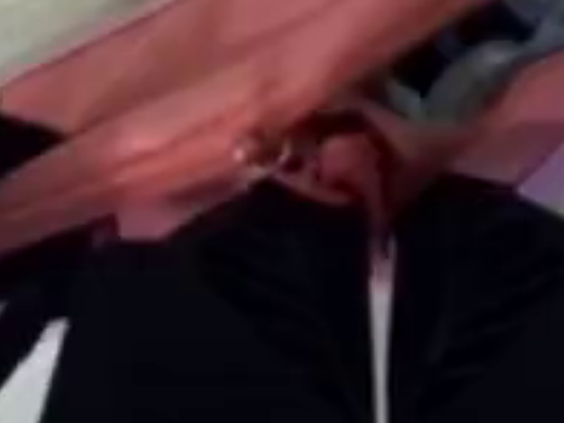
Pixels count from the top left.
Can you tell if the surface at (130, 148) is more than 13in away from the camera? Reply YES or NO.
NO

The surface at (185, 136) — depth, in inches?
approx. 8.2in

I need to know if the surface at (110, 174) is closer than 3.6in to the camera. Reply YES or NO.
NO

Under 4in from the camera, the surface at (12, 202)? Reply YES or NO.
NO

